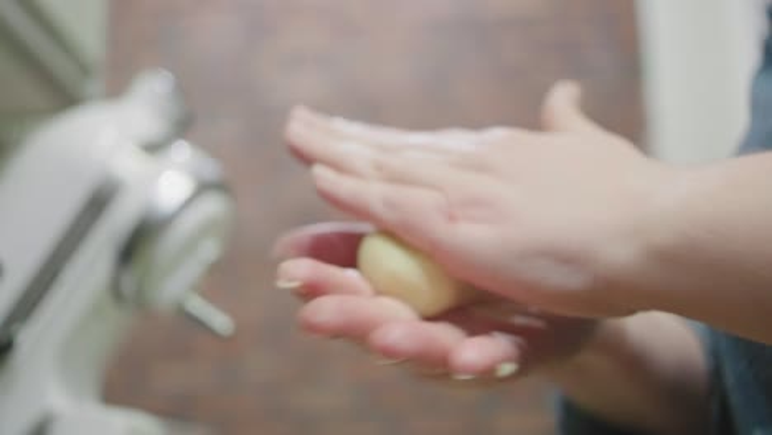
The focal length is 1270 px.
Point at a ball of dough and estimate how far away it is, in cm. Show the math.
Position in the image: (409, 275)
Edges: (360, 247), (461, 304)
Apparent size = sqrt((461 - 360)^2 + (304 - 247)^2) = 116 px
Physical size: about 4.5 cm
Distance from the camera = focal length * physical size / apparent size = 1270 * 4.5 / 116 = 49.3 cm
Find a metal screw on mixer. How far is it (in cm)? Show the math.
Position in the image: (208, 315)
Edges: (183, 300), (233, 332)
Apparent size = sqrt((233 - 183)^2 + (332 - 300)^2) = 59 px
Physical size: about 3.4 cm
Distance from the camera = focal length * physical size / apparent size = 1270 * 3.4 / 59 = 73.2 cm
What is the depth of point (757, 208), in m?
0.386
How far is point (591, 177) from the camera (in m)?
0.442
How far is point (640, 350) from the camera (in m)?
0.539
